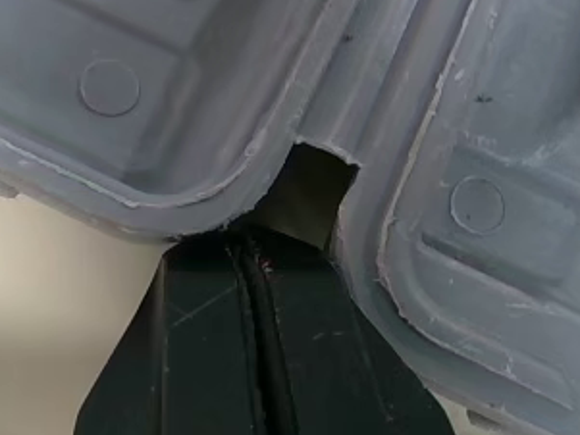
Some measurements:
Prompt: What distance is pixel (56, 349) from the camera at in millimetres? Digits only.
Response: 93

Prompt: How far does the camera sit from pixel (424, 101) in millimetres? Digits only.
Response: 92

Prompt: Which is more close to camera, pixel (189, 233) or pixel (530, 112)?
Response: pixel (189, 233)

